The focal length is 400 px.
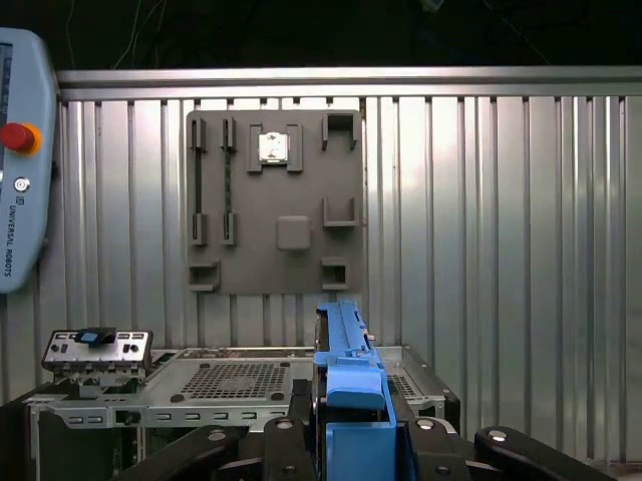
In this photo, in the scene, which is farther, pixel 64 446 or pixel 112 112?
pixel 112 112

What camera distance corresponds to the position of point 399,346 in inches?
18.72

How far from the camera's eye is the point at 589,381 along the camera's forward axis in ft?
1.574

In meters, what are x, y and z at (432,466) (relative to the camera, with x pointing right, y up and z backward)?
(0.026, -0.051, -0.092)

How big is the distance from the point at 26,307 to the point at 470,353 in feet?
1.763

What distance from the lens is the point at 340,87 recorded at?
0.472 m

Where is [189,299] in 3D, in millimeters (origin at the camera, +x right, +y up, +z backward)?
(-157, -63, -472)

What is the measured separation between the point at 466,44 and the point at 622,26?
20.63 inches

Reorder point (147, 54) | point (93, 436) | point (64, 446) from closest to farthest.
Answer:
point (64, 446) < point (93, 436) < point (147, 54)

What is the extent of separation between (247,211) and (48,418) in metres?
0.269

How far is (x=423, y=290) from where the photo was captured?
47.6 centimetres

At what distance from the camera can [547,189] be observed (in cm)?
47.7

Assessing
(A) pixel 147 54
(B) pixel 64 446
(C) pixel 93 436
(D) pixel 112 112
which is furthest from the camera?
(A) pixel 147 54

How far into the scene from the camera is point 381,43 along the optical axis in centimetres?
129.0

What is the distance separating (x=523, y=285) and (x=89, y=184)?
534 millimetres

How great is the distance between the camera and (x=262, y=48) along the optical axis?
1.281 metres

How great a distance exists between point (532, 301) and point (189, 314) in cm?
41.3

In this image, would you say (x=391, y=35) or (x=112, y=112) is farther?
(x=391, y=35)

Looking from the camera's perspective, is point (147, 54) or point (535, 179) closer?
point (535, 179)

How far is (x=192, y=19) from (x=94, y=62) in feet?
1.144

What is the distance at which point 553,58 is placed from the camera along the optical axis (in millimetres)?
1307

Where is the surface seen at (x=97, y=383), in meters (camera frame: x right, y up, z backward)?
(-0.198, -0.122, -0.348)

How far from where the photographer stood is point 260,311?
472 millimetres
